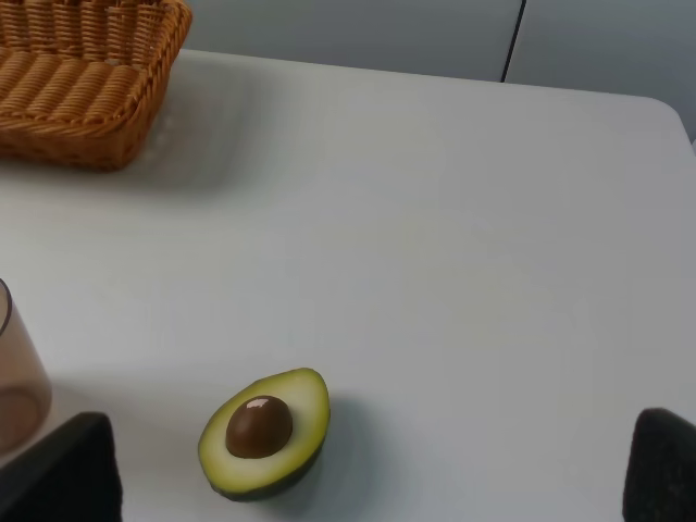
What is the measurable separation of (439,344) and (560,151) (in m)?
0.25

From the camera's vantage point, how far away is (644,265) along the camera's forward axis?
19.76 inches

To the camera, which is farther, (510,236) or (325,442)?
(510,236)

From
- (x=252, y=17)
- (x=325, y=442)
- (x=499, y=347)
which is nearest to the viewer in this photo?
(x=325, y=442)

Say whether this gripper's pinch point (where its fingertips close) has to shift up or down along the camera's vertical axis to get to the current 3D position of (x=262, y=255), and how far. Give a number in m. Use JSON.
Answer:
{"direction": "up", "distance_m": 0.039}

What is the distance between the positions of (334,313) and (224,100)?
25.6 centimetres

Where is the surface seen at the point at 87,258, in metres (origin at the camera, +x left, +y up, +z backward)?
(0.183, 0.005, -0.468)

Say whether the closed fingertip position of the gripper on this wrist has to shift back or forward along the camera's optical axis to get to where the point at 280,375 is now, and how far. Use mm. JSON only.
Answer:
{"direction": "forward", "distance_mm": 270}

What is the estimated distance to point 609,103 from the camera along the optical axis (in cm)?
63.9

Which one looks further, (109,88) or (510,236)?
(109,88)

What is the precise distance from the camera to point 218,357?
423 mm

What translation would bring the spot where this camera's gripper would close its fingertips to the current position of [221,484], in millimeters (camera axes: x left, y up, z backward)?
(67, -79, -212)

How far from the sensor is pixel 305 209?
0.52 m

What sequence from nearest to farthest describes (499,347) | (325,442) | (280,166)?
(325,442)
(499,347)
(280,166)

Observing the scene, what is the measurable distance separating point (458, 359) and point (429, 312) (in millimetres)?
41

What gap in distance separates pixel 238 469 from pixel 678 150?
0.49 meters

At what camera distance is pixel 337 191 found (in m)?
0.53

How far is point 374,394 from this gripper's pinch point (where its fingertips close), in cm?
29.8

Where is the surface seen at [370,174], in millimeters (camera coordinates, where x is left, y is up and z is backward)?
(-21, 76, -548)

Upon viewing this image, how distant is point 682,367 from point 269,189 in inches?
12.84

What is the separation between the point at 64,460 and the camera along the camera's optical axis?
9.9cm

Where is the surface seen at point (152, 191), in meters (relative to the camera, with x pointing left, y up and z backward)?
(0.151, 0.058, -0.517)

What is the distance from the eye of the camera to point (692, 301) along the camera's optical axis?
482 millimetres

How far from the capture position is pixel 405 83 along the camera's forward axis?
0.64m

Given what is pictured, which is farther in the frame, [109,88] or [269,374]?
[109,88]

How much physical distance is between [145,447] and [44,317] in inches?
4.76

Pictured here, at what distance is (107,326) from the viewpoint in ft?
1.42
